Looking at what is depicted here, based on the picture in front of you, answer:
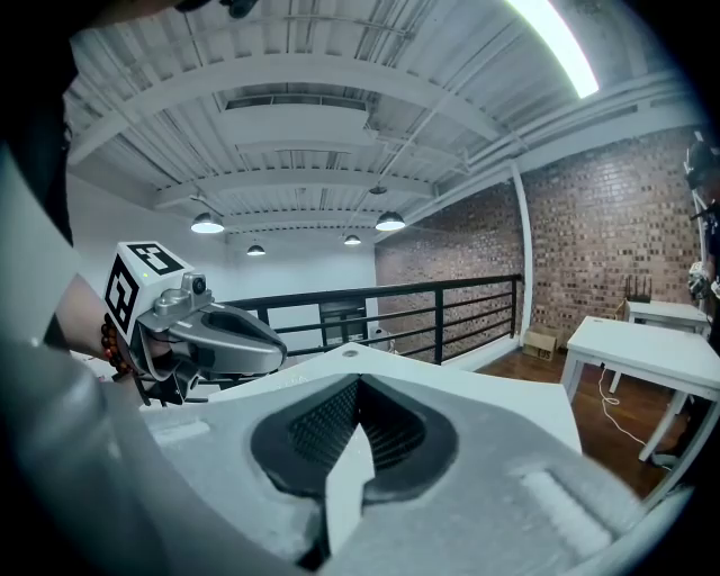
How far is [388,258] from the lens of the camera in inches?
220.19

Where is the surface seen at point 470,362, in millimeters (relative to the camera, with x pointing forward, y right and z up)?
(1532, 1134, -748)

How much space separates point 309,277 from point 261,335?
19.497 ft

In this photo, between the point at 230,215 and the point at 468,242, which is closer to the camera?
the point at 468,242

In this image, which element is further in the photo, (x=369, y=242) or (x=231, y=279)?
(x=369, y=242)

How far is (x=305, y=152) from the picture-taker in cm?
200.8

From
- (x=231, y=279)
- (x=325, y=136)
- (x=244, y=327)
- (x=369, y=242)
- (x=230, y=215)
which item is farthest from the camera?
(x=369, y=242)

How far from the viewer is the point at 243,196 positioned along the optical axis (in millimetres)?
2917

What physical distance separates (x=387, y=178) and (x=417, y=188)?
653mm

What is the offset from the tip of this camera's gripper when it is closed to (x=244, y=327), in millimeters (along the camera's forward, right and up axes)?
(56, -121, 13)

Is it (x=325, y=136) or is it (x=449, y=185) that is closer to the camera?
(x=325, y=136)

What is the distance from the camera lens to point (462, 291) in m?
2.87

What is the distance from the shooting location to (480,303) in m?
2.51

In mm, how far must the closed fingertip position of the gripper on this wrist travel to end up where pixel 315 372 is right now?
495

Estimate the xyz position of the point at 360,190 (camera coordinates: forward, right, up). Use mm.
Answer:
(3408, -31, 2189)

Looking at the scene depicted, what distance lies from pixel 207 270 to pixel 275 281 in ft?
7.04

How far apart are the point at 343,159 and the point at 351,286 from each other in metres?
4.44

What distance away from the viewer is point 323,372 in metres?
0.53

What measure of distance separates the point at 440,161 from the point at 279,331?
2802mm

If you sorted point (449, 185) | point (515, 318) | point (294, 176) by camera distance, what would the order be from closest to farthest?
point (515, 318) → point (294, 176) → point (449, 185)

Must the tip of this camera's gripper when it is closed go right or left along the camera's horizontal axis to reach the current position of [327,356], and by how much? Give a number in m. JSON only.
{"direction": "left", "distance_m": 0.128}

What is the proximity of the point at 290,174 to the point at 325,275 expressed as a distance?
12.751ft

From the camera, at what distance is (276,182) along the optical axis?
2.27 meters

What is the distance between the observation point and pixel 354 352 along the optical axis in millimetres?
661

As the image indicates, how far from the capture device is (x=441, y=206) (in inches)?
120.09

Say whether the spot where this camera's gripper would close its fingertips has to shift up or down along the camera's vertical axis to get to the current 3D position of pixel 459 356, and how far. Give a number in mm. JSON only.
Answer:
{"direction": "down", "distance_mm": 654}

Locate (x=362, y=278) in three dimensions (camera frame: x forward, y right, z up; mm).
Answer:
(6441, 31, 480)
